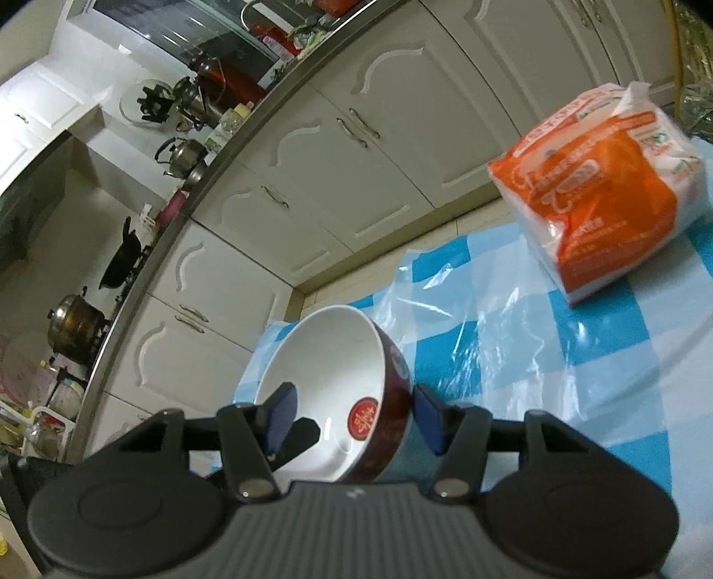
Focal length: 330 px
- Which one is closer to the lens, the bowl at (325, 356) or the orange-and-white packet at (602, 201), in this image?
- the orange-and-white packet
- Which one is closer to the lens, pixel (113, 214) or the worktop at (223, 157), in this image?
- the worktop at (223, 157)
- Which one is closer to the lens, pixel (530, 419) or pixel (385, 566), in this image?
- pixel (385, 566)
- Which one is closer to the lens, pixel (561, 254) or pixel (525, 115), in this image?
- pixel (561, 254)
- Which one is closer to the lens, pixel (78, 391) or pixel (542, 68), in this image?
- pixel (542, 68)
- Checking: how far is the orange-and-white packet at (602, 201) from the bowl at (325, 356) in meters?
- 0.172 m
